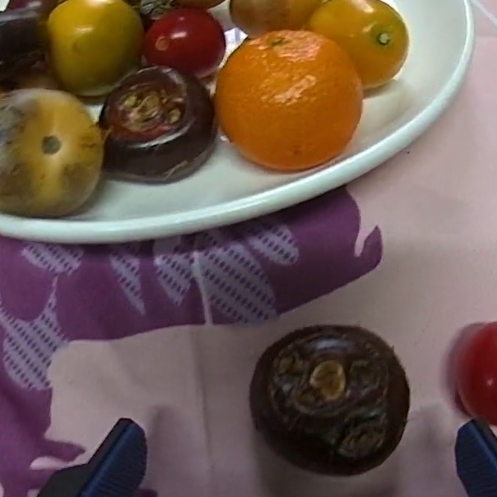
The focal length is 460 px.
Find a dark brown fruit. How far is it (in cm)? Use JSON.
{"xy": [327, 389], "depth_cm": 11.7}
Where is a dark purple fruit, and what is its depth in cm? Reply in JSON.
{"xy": [160, 123], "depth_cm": 13.2}
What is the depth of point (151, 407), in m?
0.131
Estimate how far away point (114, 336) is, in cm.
13.6
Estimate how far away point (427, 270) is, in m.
0.151
